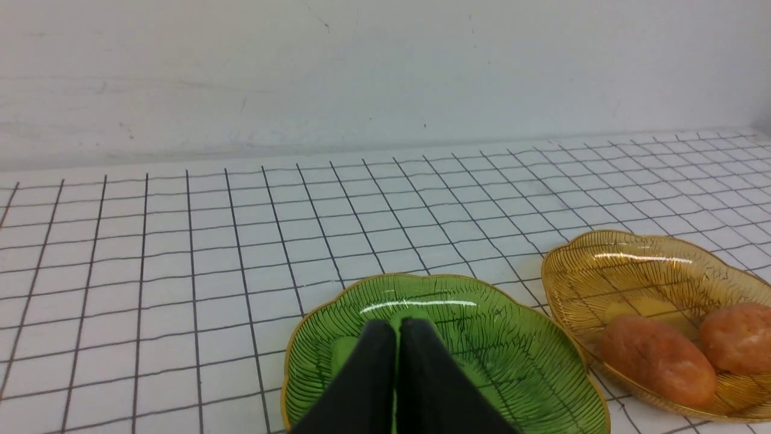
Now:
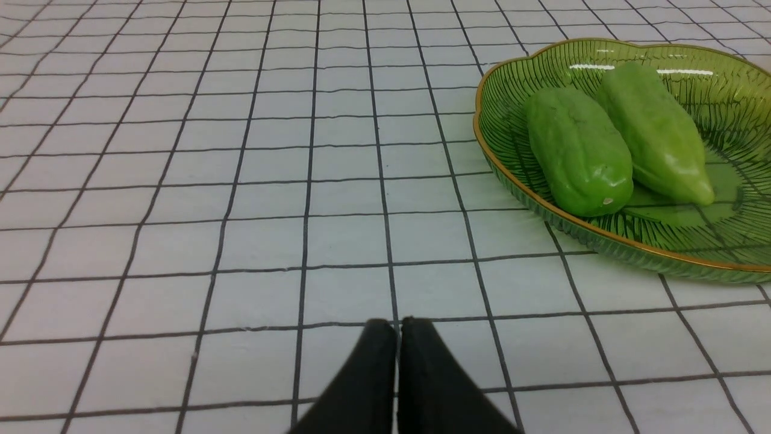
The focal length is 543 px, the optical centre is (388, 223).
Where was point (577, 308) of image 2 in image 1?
out of view
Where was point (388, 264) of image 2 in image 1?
out of view
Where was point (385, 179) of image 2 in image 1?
out of view
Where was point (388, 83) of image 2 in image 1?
[211, 321]
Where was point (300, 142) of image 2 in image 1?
[122, 415]
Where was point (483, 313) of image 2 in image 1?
out of view
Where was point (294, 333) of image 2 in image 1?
out of view
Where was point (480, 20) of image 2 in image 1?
[298, 230]
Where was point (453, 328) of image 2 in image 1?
out of view
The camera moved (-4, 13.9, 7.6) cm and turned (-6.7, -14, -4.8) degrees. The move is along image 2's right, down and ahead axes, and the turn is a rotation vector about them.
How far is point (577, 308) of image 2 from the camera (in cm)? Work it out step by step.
Match in image 1: out of view, so can't triangulate
Estimated depth ≈ 27.8 cm
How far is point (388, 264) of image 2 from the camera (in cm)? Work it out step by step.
Match in image 1: out of view, so can't triangulate
Estimated depth ≈ 30.0 cm
